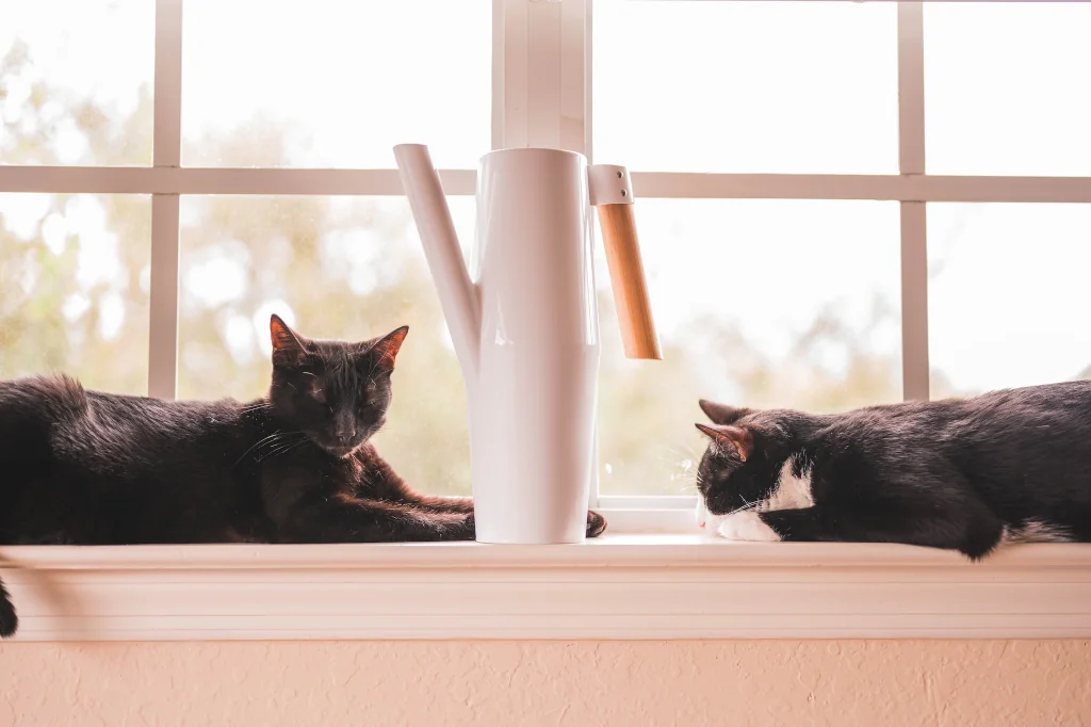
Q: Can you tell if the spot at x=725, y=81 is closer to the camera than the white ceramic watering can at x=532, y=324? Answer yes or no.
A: No.
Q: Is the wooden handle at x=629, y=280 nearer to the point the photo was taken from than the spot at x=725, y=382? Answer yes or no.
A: Yes.
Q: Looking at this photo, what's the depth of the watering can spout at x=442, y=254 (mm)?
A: 862 mm.
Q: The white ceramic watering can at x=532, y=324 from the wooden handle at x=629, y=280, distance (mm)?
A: 101 mm.
